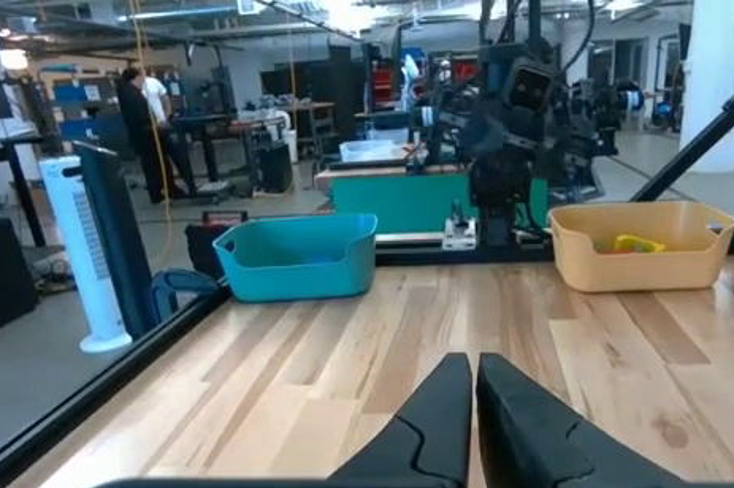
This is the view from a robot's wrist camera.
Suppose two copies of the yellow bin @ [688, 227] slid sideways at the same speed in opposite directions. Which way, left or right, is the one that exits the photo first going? Right
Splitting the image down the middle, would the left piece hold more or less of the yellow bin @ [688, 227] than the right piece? Less
